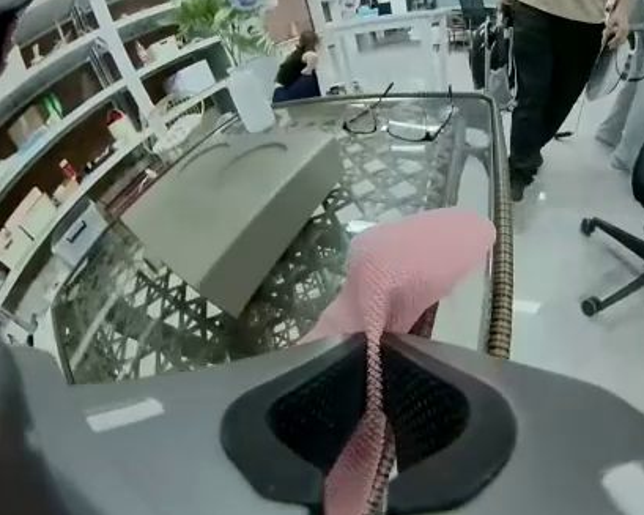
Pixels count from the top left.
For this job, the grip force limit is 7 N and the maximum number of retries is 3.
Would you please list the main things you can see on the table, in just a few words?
Grey box, glasses, pink cloth, potted plant

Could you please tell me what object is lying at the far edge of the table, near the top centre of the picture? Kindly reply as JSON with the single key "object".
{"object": "eyeglasses"}

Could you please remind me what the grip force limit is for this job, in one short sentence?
The grip force limit for this job is 7 N.

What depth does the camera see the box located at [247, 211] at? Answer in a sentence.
It's 182 mm away.

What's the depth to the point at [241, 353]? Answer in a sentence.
The camera is 185 mm from the point at [241, 353].

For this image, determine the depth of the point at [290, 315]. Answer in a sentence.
The depth is 190 mm.

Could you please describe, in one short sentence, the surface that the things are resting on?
They are on a glass-topped table with a woven lattice beneath the glass and a wicker-like rim.

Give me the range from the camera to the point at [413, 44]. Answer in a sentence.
The point at [413, 44] sits about 1006 mm away.

